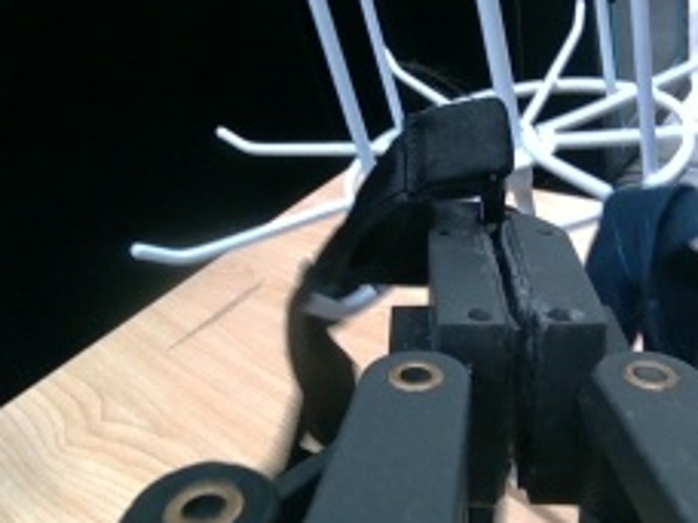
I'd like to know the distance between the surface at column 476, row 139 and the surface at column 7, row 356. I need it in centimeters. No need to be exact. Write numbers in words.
one hundred seventeen centimetres
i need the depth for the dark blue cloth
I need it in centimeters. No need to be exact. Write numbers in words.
fourteen centimetres
